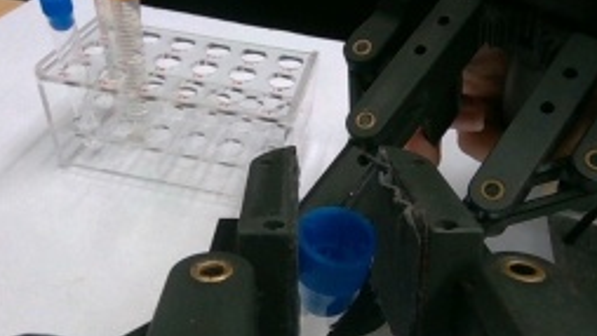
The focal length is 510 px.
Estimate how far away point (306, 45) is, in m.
0.488
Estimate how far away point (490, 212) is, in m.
0.115
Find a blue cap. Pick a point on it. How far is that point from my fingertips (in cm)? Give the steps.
Where the fingertips would meet: at (332, 208), depth ≈ 11.4 cm
Blue cap: at (334, 229), depth ≈ 9.1 cm
Forward = object depth − fingertip depth = 9.1 − 11.4 = -2.3 cm
Right of the fingertips ≈ -0.1 cm
Down from the fingertips ≈ 0.2 cm
Distance = √(forward² + right² + down²) = √((-2.3)² + (-0.1)² + 0.2²) = 2.3 cm
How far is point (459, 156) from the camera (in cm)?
37.7
